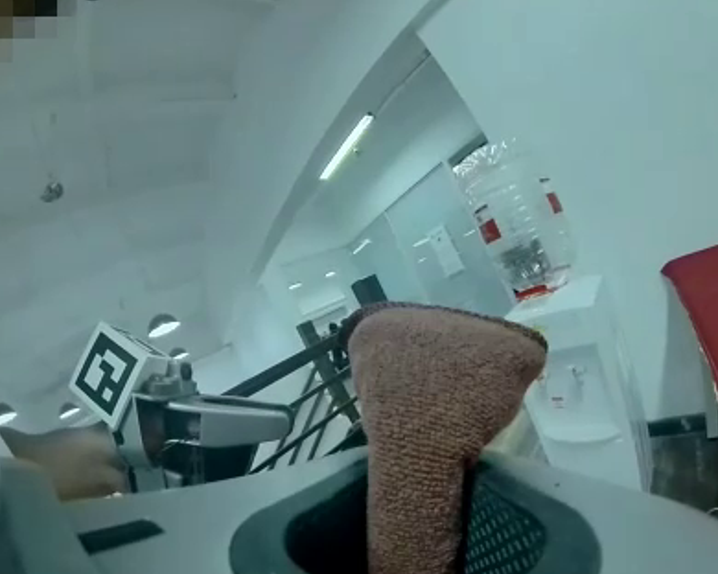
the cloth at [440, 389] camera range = 7 cm
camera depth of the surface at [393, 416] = 7 cm
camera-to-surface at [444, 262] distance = 364 cm
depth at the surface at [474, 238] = 323 cm
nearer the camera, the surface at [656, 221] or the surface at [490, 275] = the surface at [656, 221]
